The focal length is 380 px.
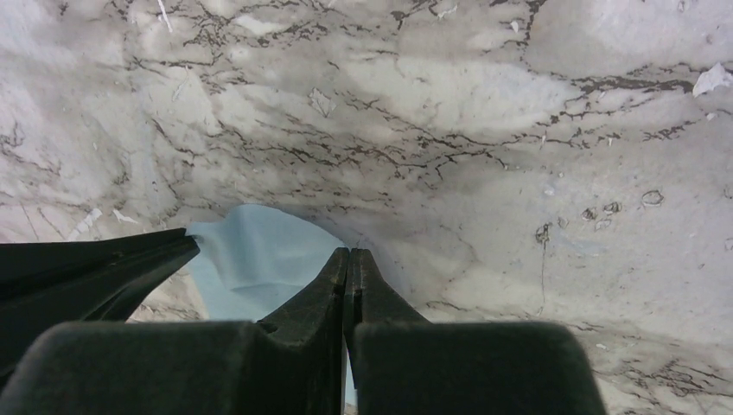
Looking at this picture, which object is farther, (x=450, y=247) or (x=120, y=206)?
(x=120, y=206)

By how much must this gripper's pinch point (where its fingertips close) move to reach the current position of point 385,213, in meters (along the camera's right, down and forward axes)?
(0.014, -0.017, 0.012)

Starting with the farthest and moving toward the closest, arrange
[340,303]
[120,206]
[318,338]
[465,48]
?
[120,206]
[465,48]
[340,303]
[318,338]

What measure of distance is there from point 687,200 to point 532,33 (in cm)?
7.4

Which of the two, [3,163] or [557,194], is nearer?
[557,194]

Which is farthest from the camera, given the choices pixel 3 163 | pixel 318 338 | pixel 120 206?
pixel 3 163

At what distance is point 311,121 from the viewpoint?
0.500ft

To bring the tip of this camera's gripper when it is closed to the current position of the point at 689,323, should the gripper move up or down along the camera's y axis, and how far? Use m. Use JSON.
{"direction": "down", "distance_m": 0.024}

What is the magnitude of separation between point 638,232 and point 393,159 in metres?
0.091

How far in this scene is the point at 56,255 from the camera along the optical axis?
0.128m

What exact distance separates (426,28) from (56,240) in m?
0.291

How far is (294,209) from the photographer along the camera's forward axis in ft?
0.580

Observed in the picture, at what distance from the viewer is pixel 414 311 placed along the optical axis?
8.5cm

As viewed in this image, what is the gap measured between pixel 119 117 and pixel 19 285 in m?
0.102

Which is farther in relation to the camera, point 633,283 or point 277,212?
point 277,212

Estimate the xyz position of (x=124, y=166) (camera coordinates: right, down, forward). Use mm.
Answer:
(-134, -24, 203)

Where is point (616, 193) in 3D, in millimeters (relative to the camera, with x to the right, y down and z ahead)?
(84, -6, 126)

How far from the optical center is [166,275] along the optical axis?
171mm

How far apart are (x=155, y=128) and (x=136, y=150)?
22mm

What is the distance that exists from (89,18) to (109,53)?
0.015 metres

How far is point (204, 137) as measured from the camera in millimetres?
175

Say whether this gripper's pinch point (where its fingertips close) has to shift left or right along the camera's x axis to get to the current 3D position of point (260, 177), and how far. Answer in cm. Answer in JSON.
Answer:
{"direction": "left", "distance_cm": 4.4}

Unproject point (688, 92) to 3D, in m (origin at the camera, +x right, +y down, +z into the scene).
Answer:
(0.093, -0.034, 0.107)

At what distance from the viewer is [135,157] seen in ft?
0.647

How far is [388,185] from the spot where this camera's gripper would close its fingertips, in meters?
0.032

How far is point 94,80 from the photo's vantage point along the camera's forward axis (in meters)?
0.182

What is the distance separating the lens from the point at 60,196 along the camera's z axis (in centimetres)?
23.6
